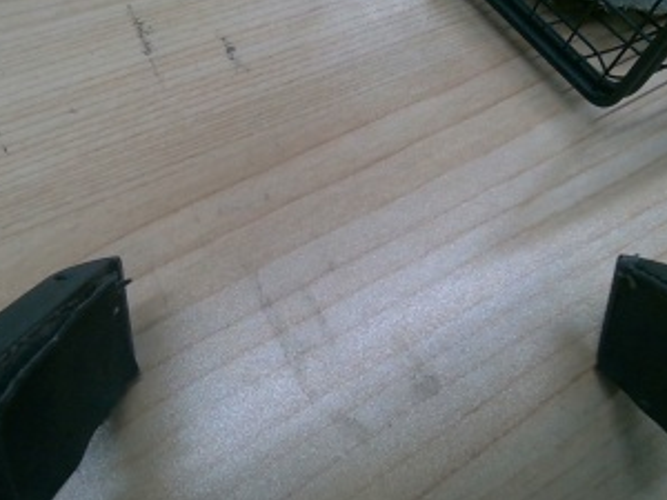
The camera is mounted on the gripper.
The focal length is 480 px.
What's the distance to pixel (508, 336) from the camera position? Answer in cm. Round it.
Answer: 10
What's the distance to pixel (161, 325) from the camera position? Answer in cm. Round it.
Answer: 10
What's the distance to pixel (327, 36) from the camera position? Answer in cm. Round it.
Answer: 14
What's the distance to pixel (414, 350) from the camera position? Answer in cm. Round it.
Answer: 10
